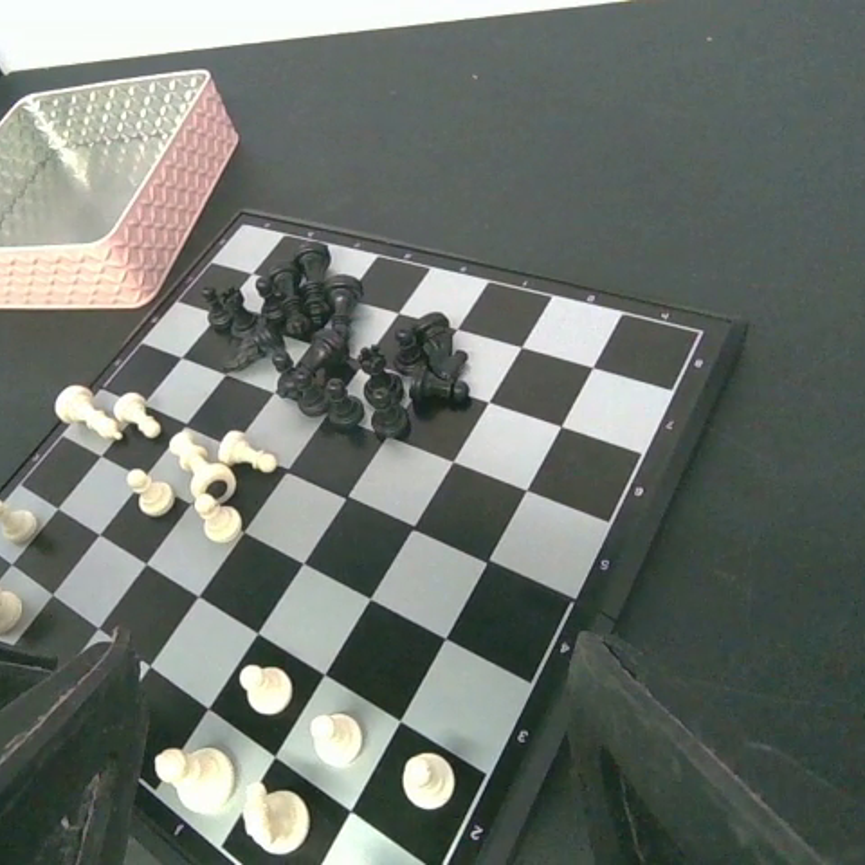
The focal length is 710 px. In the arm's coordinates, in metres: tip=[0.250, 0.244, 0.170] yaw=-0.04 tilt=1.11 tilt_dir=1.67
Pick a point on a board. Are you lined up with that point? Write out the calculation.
Board: at (420, 577)
Where the gripper would land if lowered straight down: (481, 828)
Error right in the picture: about -0.013 m
Error up in the picture: about 0.082 m
Picture right, in the arm's axes = (cos(yaw), sin(yaw)) = (cos(-0.04), sin(-0.04)) = (0.999, -0.040)
Picture up, in the arm's axes = (-sin(yaw), cos(yaw)) = (0.040, 0.999)
Move = error right * picture right + error up * picture up = -0.013 * (0.999, -0.040) + 0.082 * (0.040, 0.999) = (-0.010, 0.082) m
Goal = tip + move = (0.250, 0.244) + (-0.010, 0.082) = (0.240, 0.326) m
Length of the move = sqrt((-0.010)^2 + 0.082^2) = 0.083 m
Lined up (within 0.02 m)? 0.083 >= 0.02, so no
